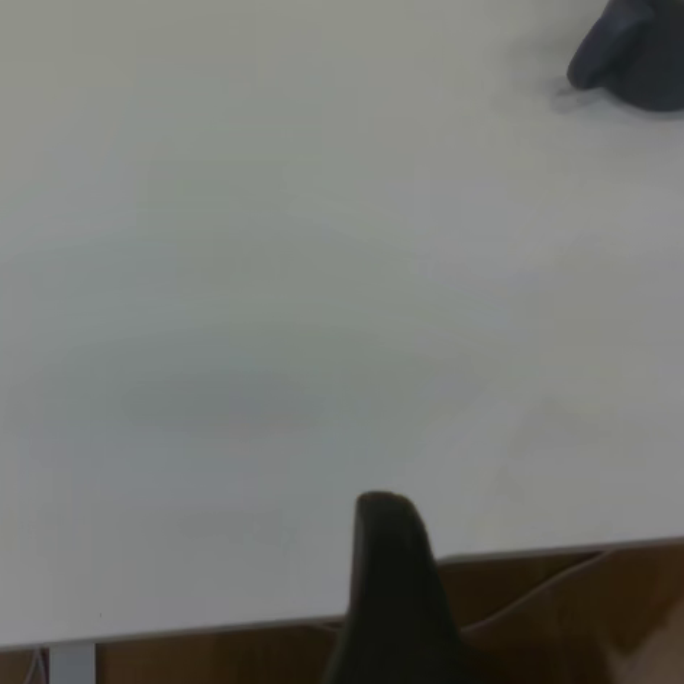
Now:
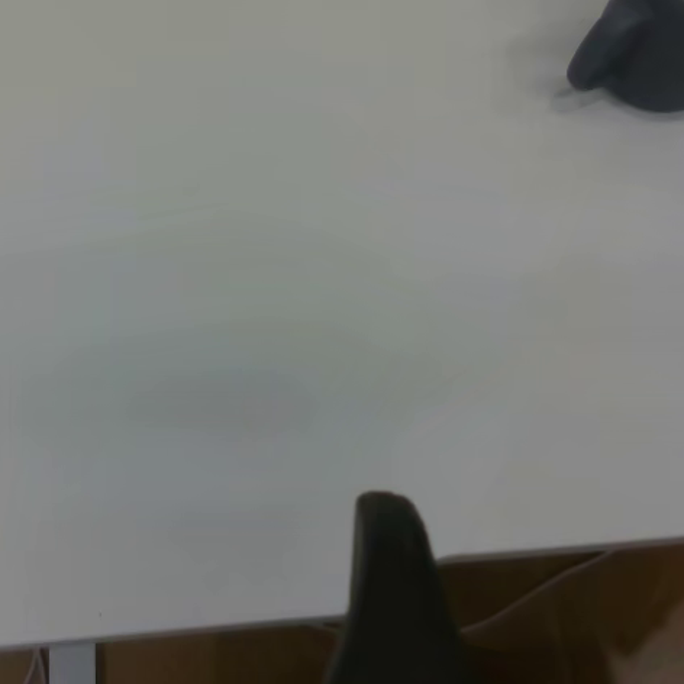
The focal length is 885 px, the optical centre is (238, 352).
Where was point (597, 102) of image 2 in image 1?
[597, 101]
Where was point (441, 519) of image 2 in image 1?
[441, 519]
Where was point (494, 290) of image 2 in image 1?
[495, 290]
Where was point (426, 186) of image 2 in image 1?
[426, 185]
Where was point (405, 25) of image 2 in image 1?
[404, 24]
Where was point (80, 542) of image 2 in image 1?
[80, 542]
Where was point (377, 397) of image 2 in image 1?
[377, 397]
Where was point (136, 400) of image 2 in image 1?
[136, 400]
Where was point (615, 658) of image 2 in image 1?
[614, 657]
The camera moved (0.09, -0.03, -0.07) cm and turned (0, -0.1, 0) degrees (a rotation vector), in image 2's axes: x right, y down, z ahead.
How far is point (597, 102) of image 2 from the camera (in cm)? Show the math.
Same point in image 1: (597, 101)
Lens distortion: small
With the camera's turn undone = (597, 101) rotated by (0, 0.1, 0) degrees = (599, 101)
Shift in x = 599 - 597 = 2 px, too small to triangulate
Depth by eye ~ 59.0 cm
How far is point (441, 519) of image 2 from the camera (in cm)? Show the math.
Same point in image 1: (441, 519)
Lens distortion: small
With the camera's turn undone = (441, 519) rotated by (0, 0.1, 0) degrees = (443, 519)
Shift in x = 443 - 441 = 2 px, too small to triangulate
Depth by eye ~ 48.1 cm
